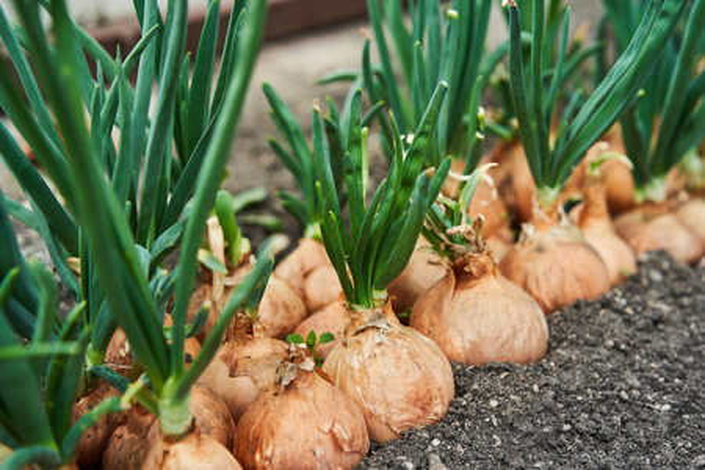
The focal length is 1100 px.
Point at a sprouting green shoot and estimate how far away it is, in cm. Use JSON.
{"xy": [386, 210], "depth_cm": 56.1}
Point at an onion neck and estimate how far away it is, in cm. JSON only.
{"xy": [174, 412], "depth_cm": 49.4}
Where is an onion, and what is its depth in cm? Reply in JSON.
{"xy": [390, 373], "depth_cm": 55.3}
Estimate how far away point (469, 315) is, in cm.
60.1
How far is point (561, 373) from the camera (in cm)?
60.1
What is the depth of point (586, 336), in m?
0.64
